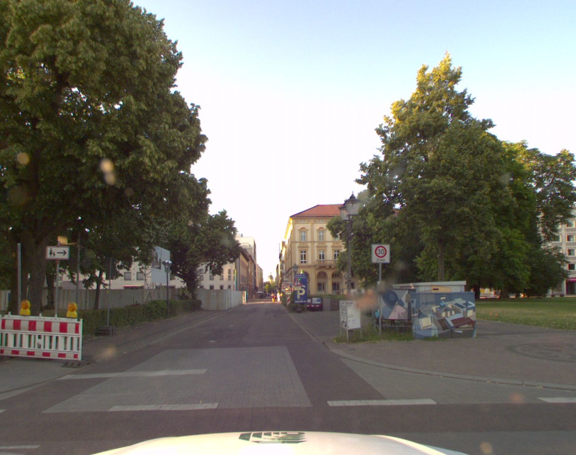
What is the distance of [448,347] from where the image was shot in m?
10.5

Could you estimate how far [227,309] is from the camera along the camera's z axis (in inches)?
1530

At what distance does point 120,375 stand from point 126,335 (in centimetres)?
828

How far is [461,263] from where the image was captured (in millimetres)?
33203

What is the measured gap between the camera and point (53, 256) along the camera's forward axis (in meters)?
10.2

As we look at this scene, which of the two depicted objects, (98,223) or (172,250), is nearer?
(98,223)

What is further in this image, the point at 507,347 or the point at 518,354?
the point at 507,347

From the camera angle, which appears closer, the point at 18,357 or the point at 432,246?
the point at 18,357

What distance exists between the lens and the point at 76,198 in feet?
37.8

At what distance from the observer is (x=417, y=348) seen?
10.5 m

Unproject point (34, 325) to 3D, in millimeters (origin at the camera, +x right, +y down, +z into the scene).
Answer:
(-6153, 2321, 9163)

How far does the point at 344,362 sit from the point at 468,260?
25325mm

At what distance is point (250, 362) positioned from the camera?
29.4ft

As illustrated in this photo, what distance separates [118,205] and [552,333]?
14495 mm

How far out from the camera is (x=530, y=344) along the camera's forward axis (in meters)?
10.9

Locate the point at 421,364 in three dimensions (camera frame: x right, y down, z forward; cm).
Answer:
(285, 291, 851)

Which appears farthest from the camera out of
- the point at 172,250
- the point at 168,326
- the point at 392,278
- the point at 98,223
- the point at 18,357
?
the point at 392,278

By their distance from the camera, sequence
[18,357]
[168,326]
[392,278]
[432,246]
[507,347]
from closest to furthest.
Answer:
[18,357], [507,347], [168,326], [432,246], [392,278]

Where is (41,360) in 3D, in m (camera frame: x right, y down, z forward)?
(-6.11, 3.22, 9.27)

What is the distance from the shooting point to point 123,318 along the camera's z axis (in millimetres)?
17795

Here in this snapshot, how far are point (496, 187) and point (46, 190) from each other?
2326 centimetres

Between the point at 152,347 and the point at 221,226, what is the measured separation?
23845mm

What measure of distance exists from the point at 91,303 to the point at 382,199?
29183 mm
